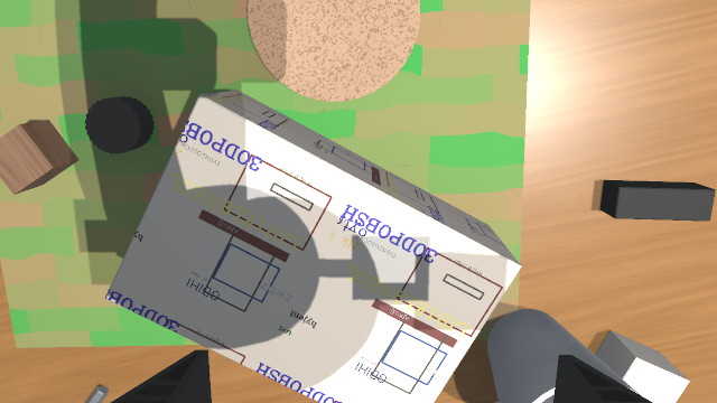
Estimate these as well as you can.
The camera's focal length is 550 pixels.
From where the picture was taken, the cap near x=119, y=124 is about 0.314 meters away.
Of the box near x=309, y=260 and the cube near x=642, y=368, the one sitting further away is the cube.
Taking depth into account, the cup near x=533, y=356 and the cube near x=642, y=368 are 0.084 meters apart.
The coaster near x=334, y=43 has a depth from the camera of 0.318 meters.
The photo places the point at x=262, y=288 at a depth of 0.275 meters.
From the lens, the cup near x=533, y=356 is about 0.292 meters away.
